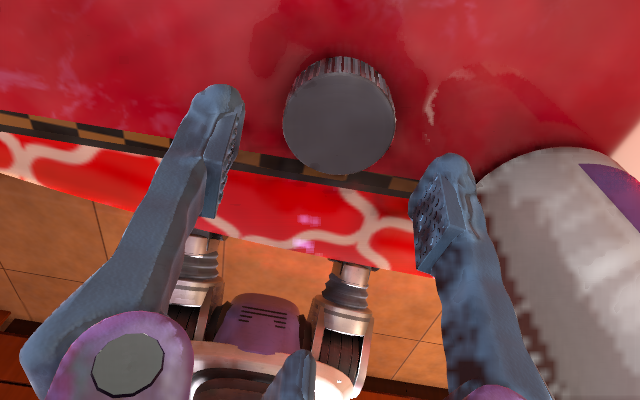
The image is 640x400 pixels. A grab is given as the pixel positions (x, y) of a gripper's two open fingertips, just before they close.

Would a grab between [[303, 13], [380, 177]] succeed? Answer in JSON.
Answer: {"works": true}

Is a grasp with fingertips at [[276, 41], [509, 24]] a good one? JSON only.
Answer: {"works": false, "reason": "slips"}

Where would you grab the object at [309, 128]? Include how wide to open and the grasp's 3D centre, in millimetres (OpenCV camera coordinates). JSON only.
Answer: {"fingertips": [[261, 107], [416, 114]], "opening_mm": 70, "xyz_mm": [8, -40, 163]}

